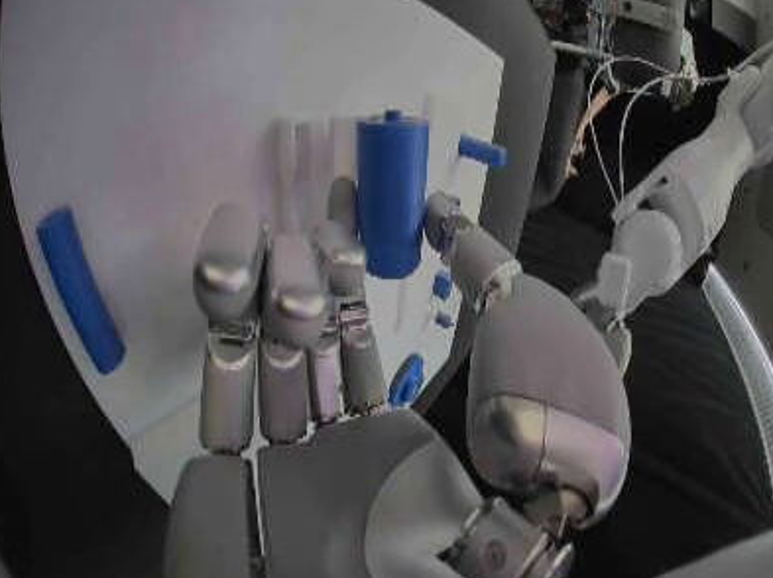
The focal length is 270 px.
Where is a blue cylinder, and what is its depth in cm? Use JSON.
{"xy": [392, 150], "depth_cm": 10.7}
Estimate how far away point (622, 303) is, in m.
0.23
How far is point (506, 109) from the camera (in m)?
0.32
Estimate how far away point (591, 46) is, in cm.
78.3
